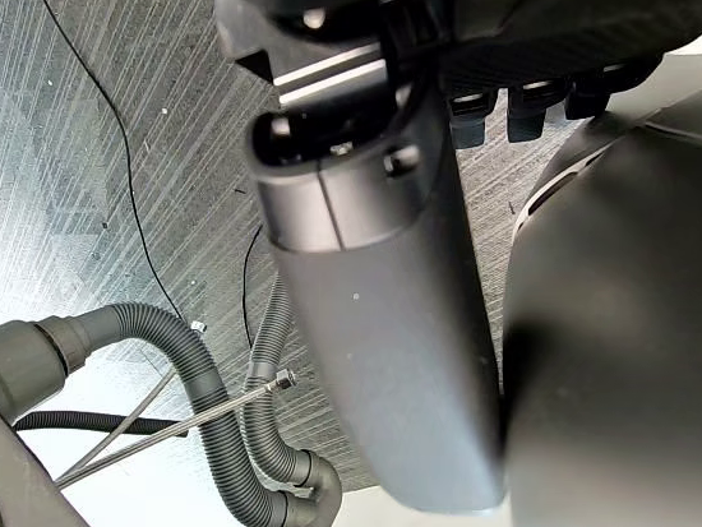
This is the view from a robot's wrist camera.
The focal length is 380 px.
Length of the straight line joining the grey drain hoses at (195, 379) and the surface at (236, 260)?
0.435 metres
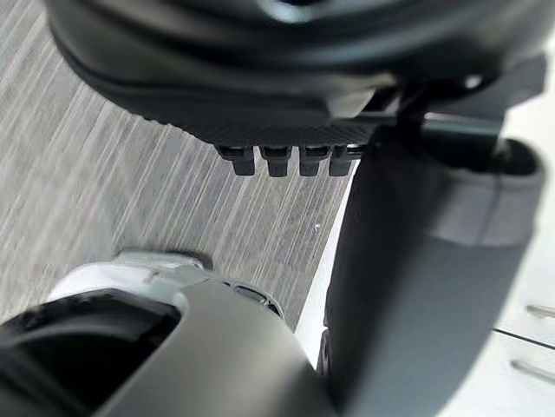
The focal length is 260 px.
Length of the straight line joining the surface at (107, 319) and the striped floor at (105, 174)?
0.603 metres
